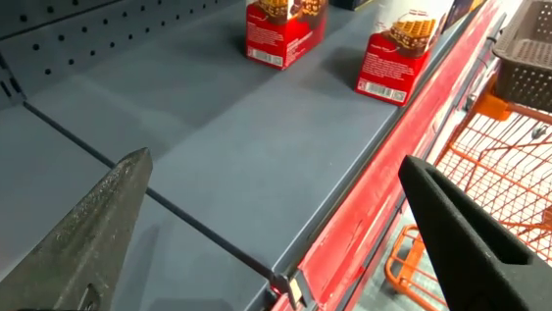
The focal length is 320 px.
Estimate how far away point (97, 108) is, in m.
0.271
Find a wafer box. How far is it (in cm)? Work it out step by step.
Pixel: (410, 21)
Edges: (371, 35), (429, 54)
Size in the image = √((429 − 371)² + (54 − 35)²) = 61 px
Real size ≈ 5.1 cm
Depth = focal length × real size / size in the image = 320 × 5.1 / 61 = 26.8 cm
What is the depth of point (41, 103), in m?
0.276
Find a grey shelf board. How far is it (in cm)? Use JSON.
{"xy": [262, 135], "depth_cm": 25.5}
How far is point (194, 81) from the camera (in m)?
0.301
